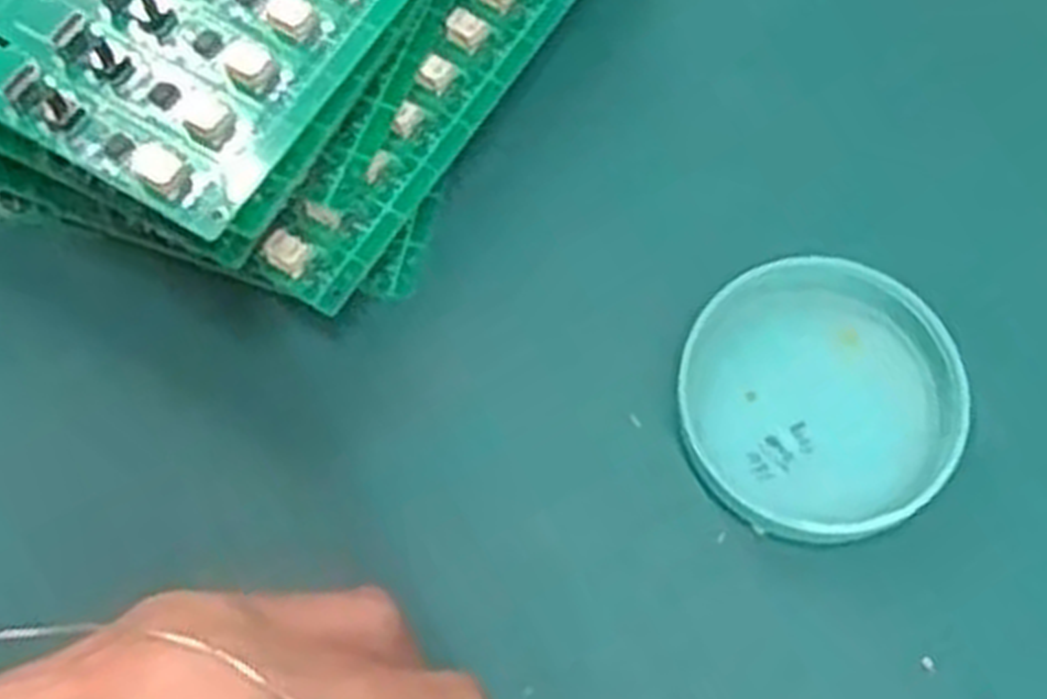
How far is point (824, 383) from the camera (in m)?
0.308
